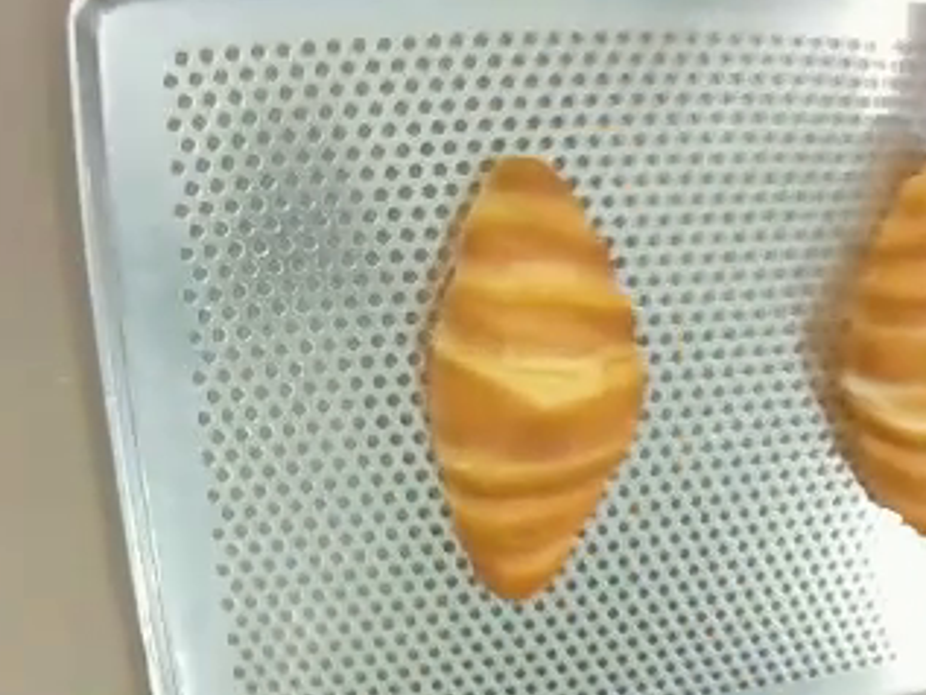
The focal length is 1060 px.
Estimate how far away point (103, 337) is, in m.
0.327
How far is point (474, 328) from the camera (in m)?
0.318
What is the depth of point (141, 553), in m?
0.351
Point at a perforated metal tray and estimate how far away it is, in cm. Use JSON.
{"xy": [290, 121], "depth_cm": 32.8}
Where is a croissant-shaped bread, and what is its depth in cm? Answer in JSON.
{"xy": [533, 360], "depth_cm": 31.3}
